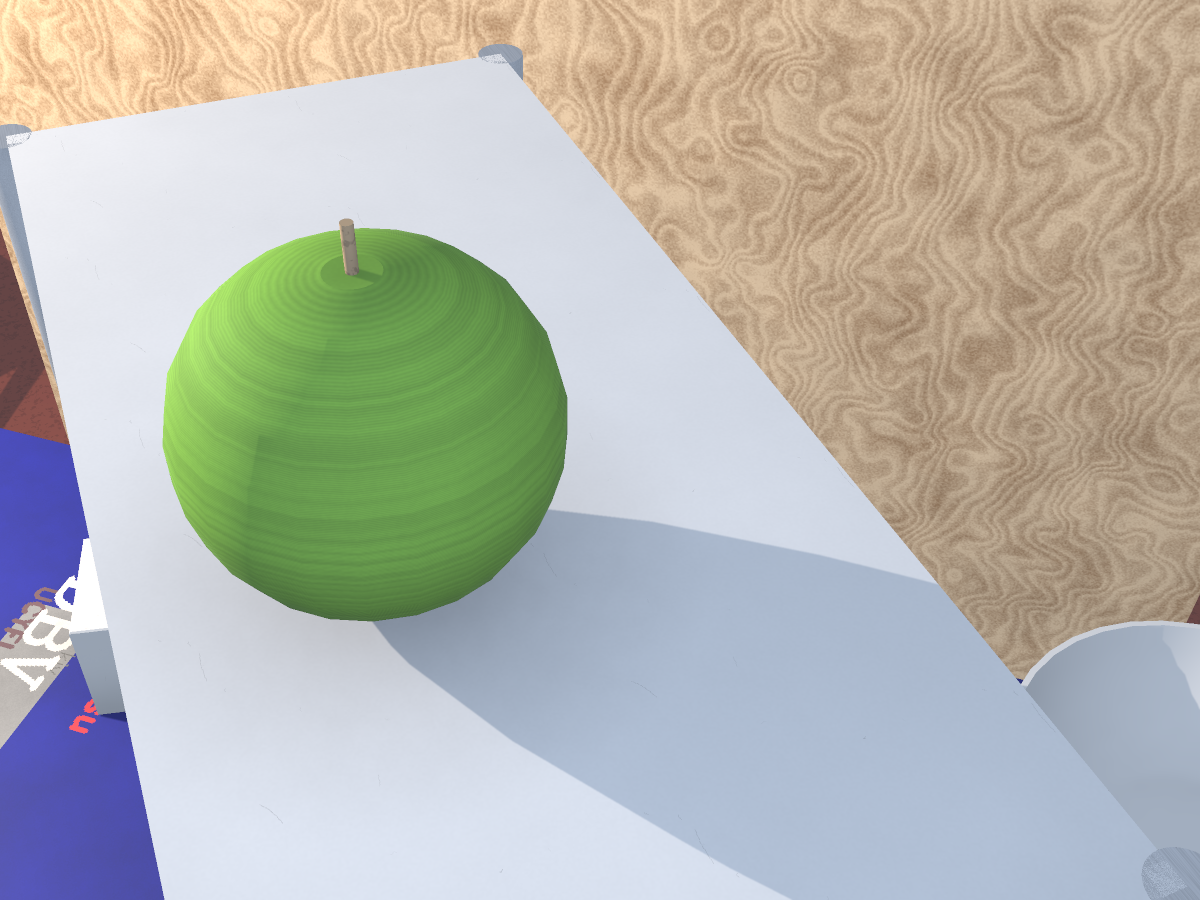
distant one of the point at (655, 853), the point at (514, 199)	point at (514, 199)
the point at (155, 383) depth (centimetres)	32.6
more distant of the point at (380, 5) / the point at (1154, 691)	point at (380, 5)
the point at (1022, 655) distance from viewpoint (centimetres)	116.8
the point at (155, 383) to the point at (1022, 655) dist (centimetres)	98.6
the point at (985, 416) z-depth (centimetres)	101.9
